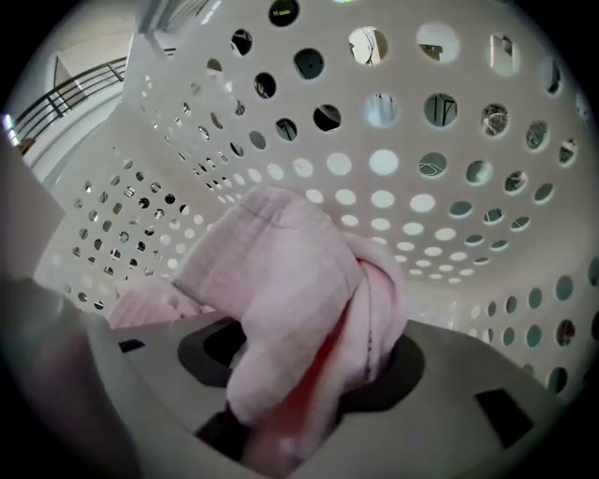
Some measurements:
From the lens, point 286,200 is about nine centimetres away.
